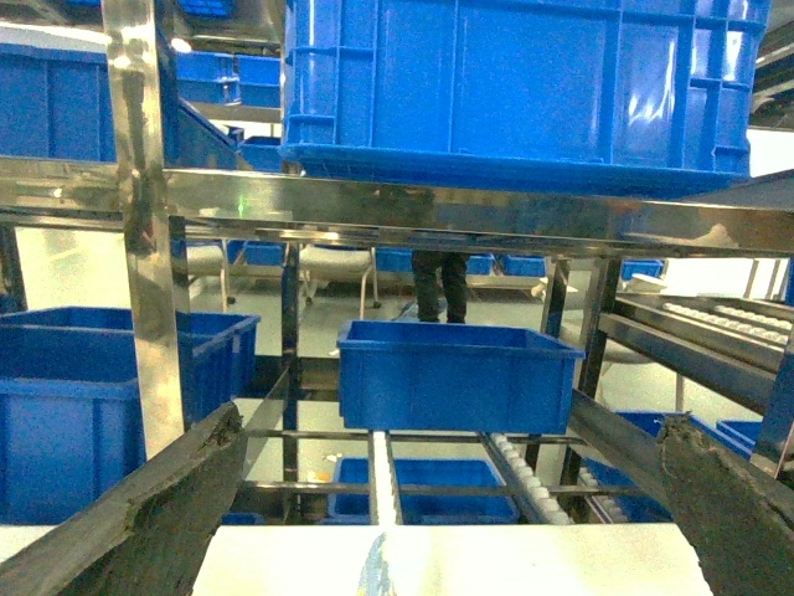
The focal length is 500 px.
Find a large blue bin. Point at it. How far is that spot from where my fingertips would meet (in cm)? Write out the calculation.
Where the fingertips would meet: at (451, 421), depth ≈ 10.1 cm
Large blue bin: at (410, 375), depth ≈ 91.4 cm
Forward = object depth - fingertip depth = 91.4 - 10.1 = 81.3 cm
Right of the fingertips ≈ -0.4 cm
Down from the fingertips ≈ 10.1 cm
Straight-line distance = √(forward² + right² + down²) = √(81.3² + (-0.4)² + 10.1²) = 81.9 cm
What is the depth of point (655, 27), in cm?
41.2
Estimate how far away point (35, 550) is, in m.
0.06
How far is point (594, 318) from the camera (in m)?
1.18
